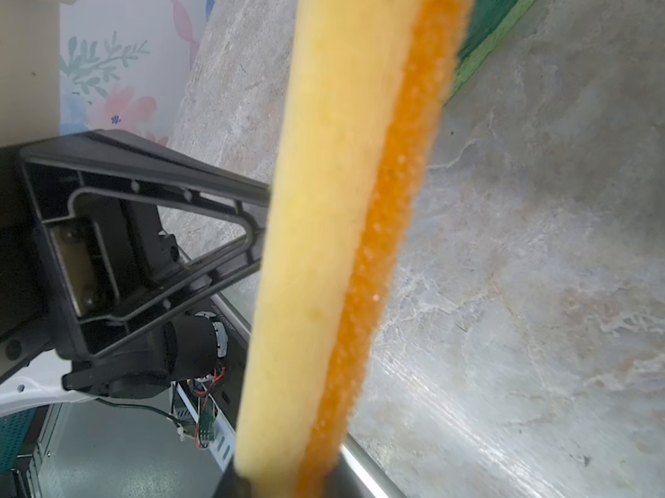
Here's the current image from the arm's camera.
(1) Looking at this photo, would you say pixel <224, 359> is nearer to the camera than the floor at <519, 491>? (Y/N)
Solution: N.
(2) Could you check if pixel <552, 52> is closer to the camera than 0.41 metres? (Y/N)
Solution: Y.
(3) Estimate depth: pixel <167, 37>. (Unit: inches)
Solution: Roughly 21.5 inches.
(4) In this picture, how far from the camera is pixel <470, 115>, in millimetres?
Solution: Roughly 302 millimetres.
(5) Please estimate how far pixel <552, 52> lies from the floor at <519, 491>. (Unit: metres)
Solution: Roughly 0.258 metres.
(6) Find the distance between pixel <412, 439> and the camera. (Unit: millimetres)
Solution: Roughly 300 millimetres.
